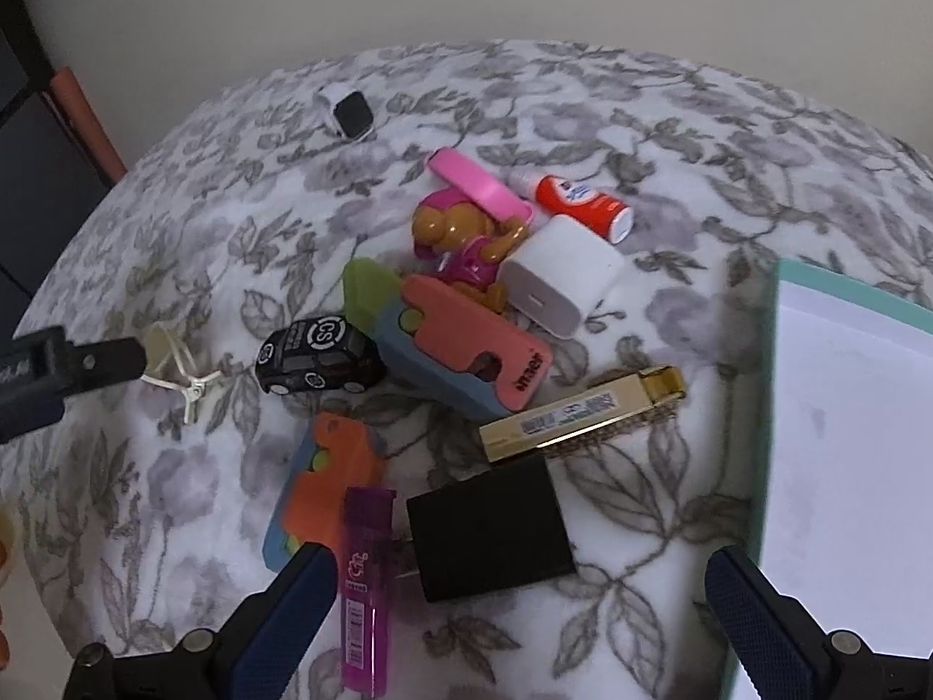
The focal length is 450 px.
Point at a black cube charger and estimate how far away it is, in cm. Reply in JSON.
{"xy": [487, 529], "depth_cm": 14.1}
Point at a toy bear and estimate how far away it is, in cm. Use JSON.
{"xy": [459, 232], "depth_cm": 19.7}
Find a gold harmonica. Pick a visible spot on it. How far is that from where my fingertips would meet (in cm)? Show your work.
Where the fingertips would meet: at (521, 539), depth ≈ 12.9 cm
Gold harmonica: at (583, 413), depth ≈ 16.1 cm
Forward = object depth - fingertip depth = 16.1 - 12.9 = 3.2 cm
Right of the fingertips ≈ 2.3 cm
Down from the fingertips ≈ -3.8 cm
Total distance = sqrt(forward^2 + right^2 + down^2) = sqrt(3.2^2 + 2.3^2 + (-3.8)^2) = 5.5 cm
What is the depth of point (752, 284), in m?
0.201
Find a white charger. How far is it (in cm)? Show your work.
Position in the image: (559, 275)
Edges: (522, 244), (599, 305)
Size in pixels = sqrt((599 - 522)^2 + (305 - 244)^2) = 98 px
Real size ≈ 4.1 cm
Distance = focal length * real size / size in pixels = 450 * 4.1 / 98 = 18.8 cm
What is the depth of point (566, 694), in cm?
13.9
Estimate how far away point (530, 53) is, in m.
0.345
